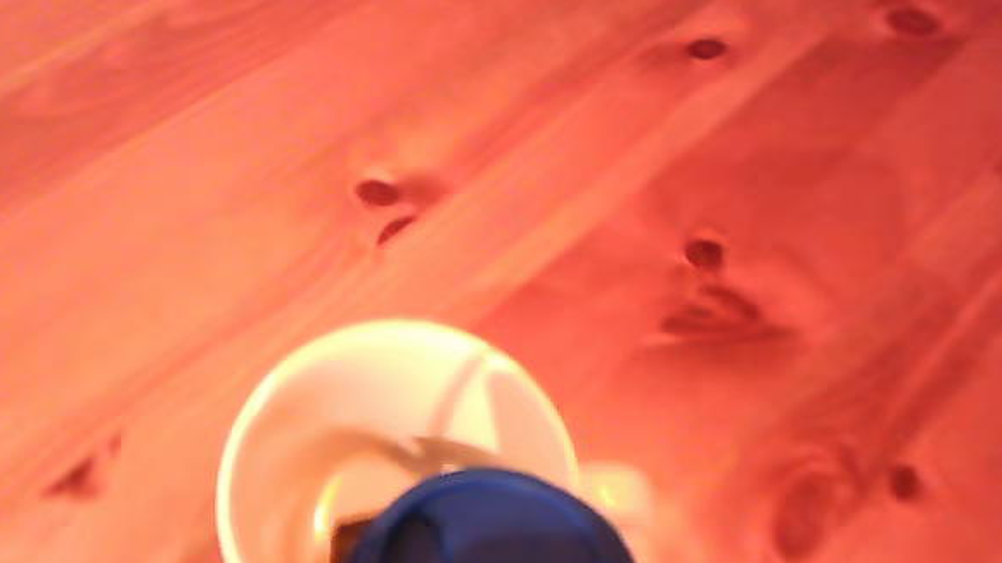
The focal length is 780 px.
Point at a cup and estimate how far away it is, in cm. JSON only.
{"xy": [381, 406], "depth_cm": 21.1}
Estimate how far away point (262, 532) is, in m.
0.180
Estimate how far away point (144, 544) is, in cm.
24.3
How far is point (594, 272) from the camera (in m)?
0.297
